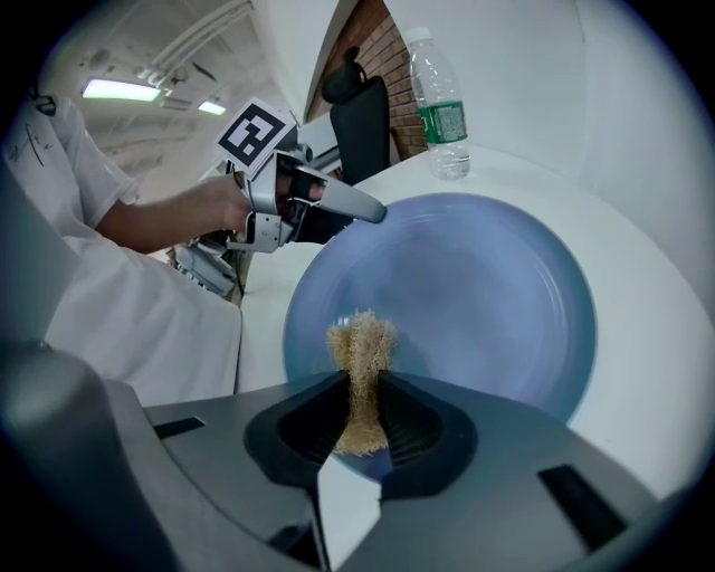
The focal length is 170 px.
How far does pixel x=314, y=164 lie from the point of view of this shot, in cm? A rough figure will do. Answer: Roughly 96 cm.
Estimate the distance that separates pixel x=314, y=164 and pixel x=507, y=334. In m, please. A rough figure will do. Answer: About 1.28 m, straight-line.
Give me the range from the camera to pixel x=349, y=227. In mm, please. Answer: Maybe 198 mm.
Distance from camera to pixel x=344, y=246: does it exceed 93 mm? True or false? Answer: true
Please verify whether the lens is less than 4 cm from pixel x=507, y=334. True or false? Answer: false
